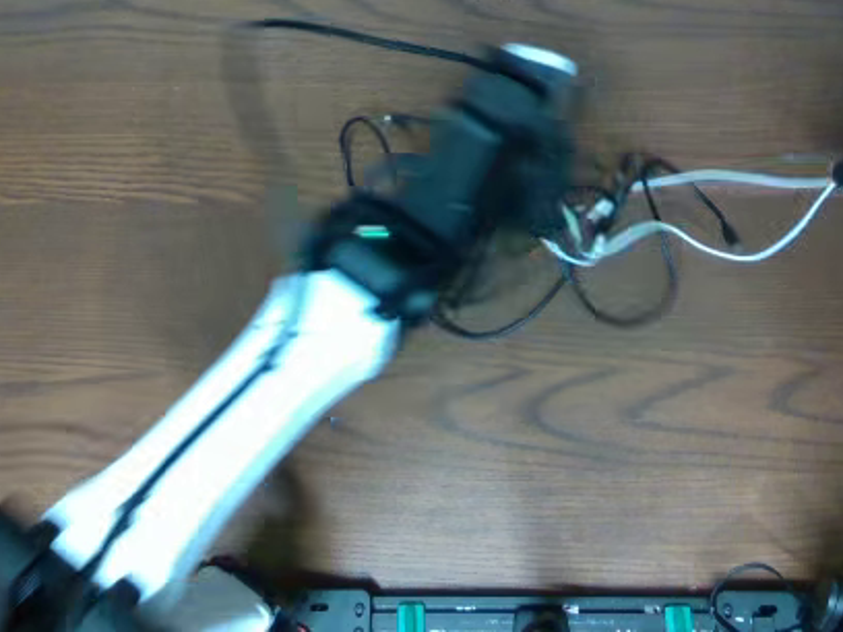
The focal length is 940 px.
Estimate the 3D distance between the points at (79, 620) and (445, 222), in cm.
28.2
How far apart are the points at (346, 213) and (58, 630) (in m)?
0.26
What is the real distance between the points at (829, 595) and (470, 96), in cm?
47.0
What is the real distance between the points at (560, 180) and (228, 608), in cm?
36.1
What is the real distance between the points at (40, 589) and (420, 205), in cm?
28.3
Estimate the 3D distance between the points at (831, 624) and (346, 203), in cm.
48.3
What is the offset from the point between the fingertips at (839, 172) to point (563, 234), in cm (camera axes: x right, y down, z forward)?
-23.5, 5.3, -9.5
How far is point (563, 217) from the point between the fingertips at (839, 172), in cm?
25.9
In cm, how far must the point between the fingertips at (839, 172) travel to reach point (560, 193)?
26.1
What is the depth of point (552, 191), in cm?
66.0
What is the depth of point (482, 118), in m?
0.52
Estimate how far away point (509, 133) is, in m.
0.54
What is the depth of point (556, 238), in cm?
67.4
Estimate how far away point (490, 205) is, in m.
0.60
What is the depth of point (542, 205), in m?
0.67
